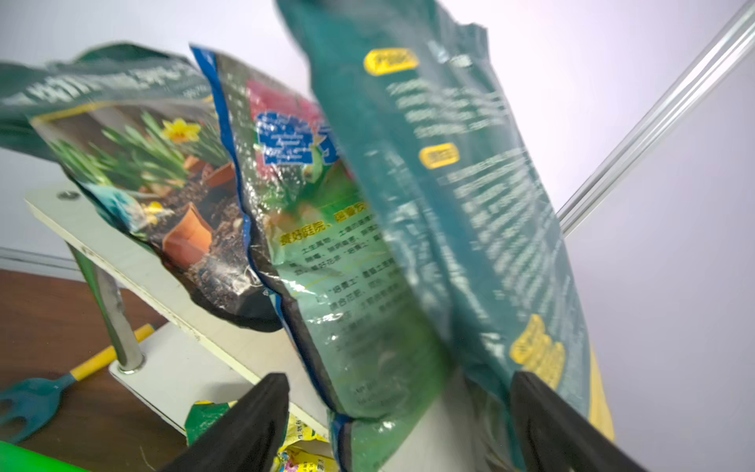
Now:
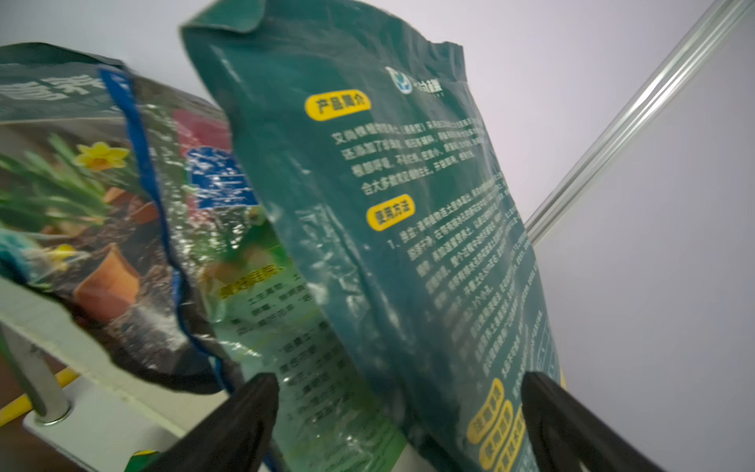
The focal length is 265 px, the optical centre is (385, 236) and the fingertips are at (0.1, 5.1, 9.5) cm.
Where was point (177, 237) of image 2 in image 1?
[248, 188]
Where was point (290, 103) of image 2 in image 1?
[353, 56]
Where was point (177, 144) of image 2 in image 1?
[249, 109]
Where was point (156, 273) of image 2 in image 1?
[225, 229]
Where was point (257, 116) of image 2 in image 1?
[328, 66]
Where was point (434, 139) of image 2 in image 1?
[469, 103]
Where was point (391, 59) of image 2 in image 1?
[427, 33]
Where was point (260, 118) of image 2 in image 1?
[331, 68]
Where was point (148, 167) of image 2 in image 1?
[227, 128]
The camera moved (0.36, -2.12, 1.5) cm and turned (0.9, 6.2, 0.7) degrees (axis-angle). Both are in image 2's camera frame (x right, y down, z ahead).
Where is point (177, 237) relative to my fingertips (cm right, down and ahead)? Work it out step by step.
In image 1: (248, 188)
Lens distortion: small, but non-square pixels can throw off triangulation
Estimated depth: about 11.7 cm
Right of the camera = (x - centre x) * depth / focal length = (177 - 385) * 11.7 / 265 = -9.2 cm
Down from the camera = (y - centre y) * depth / focal length = (237 - 236) * 11.7 / 265 = 0.0 cm
Offset = (right, down, depth) - fingertips = (-9.2, 0.0, 11.7) - (0.1, 5.1, 9.5) = (-9.3, -5.1, 2.2) cm
Is that point where the fingertips would close? no
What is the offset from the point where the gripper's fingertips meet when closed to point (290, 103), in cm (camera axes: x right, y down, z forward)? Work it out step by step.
In image 1: (353, 56)
Lens distortion: small, but non-square pixels can throw off triangulation
Estimated depth: about 8.7 cm
Right of the camera: about -3.1 cm
Down from the camera: about -4.1 cm
Offset = (right, down, depth) - fingertips = (-3.1, -4.1, 8.7) - (0.1, 5.1, 9.5) = (-3.2, -9.2, -0.8) cm
Is that point where the fingertips would close? no
